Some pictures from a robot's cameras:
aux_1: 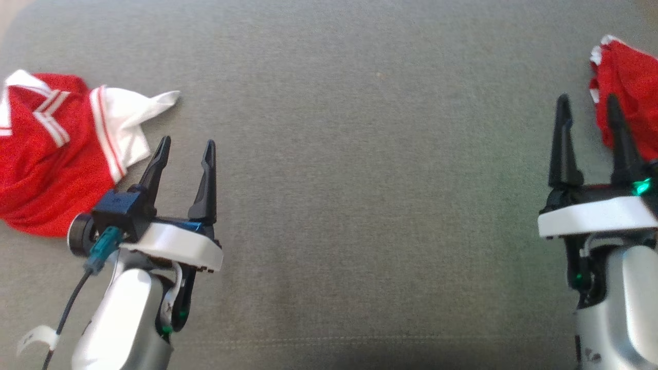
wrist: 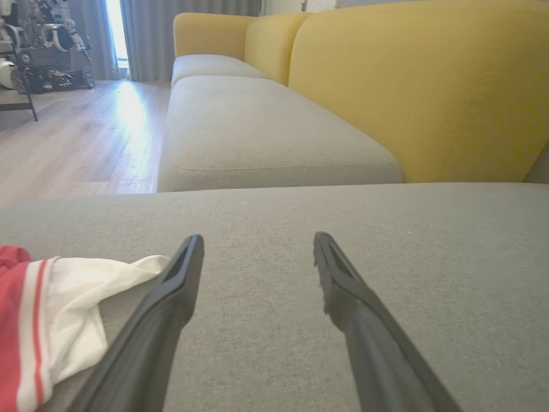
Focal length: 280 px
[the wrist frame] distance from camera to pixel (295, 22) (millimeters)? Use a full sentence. The camera is separated from pixel (295, 22) by 1506 mm.
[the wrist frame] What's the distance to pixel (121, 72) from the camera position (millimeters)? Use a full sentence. Pixel (121, 72) is at a depth of 3120 mm.
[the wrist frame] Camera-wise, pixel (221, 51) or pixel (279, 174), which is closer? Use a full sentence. For pixel (221, 51) versus pixel (279, 174), closer to the camera is pixel (279, 174).
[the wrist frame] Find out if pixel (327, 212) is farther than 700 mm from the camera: no
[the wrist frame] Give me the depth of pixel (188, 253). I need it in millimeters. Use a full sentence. In camera coordinates, pixel (188, 253) has a depth of 87 mm.
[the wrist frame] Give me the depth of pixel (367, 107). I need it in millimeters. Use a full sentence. The distance from the camera to pixel (367, 107) comes out to 870 mm.
